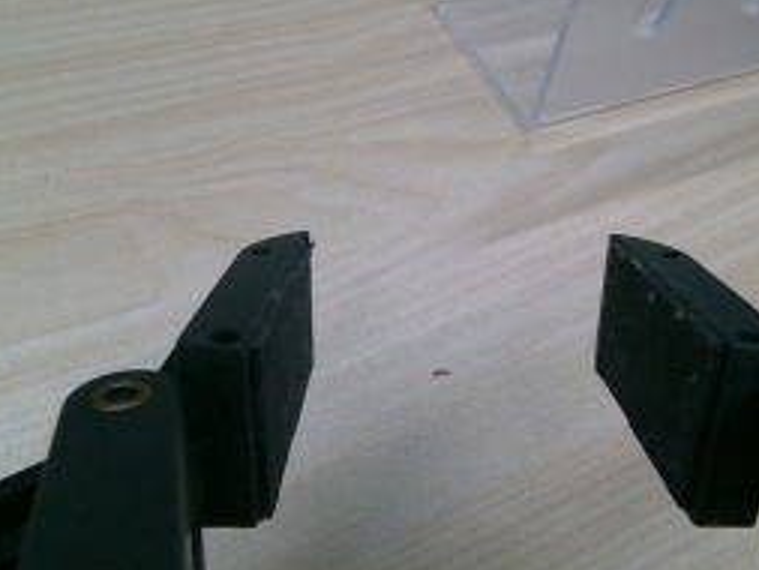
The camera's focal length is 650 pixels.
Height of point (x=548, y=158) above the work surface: 0 cm.
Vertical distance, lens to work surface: 13 cm.
